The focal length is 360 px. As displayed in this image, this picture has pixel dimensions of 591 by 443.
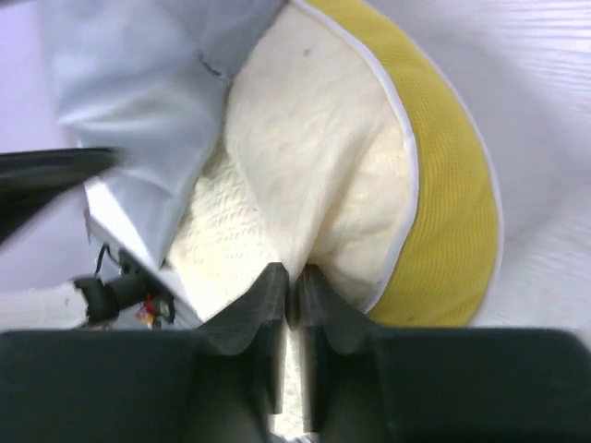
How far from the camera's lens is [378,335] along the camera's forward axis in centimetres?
3.5

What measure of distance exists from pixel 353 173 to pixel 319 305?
4.8cm

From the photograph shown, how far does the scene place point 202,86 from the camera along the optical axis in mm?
201

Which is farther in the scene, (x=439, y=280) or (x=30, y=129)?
(x=30, y=129)

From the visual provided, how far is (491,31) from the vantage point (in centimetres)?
19.1

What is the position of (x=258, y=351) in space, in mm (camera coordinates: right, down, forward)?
(-7, 22, 66)

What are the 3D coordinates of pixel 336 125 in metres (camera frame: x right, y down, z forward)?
(0.014, -0.035, 0.124)

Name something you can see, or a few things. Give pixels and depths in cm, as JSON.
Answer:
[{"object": "fabric", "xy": [304, 176], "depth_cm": 13.3}]

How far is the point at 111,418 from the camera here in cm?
2.8

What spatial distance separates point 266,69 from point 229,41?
0.104 feet

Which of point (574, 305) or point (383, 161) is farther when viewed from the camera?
point (574, 305)

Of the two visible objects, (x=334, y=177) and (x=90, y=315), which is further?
(x=90, y=315)

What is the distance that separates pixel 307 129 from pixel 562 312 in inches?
7.43

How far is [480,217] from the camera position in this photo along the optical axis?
11.6cm

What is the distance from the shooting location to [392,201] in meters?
0.110

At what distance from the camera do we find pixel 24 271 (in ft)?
2.632

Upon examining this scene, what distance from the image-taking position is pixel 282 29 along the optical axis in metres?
0.152

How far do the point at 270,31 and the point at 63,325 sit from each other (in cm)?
54.1
